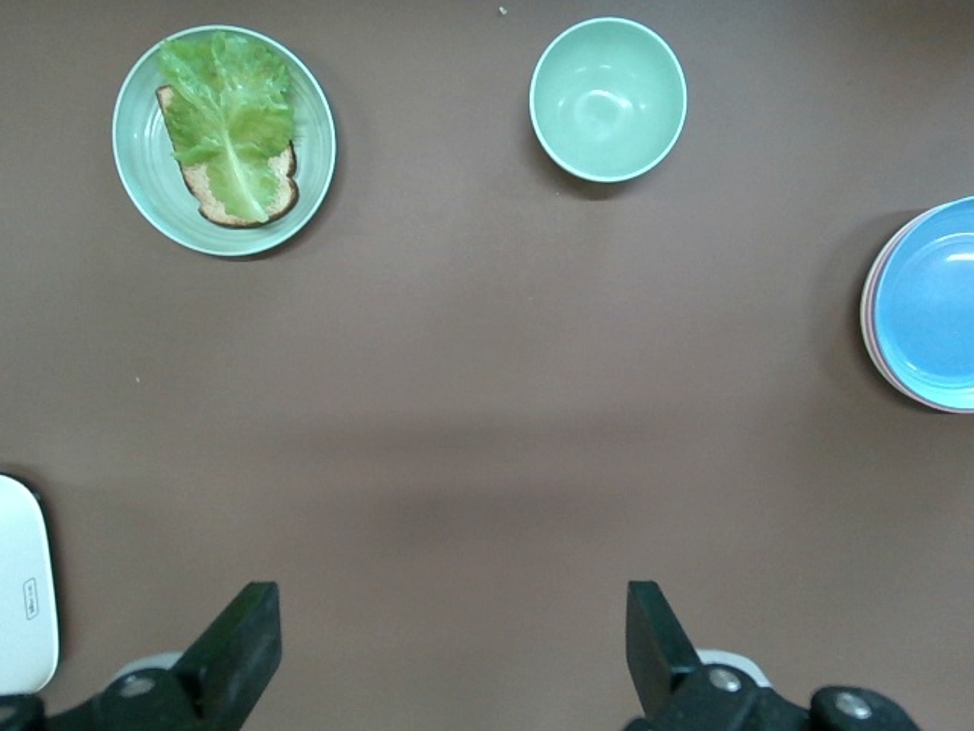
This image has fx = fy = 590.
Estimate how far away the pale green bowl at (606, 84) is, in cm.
51.4
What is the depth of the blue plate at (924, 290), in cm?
54.8
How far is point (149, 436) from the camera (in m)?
0.582
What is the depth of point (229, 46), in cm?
51.6
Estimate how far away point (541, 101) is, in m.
0.520
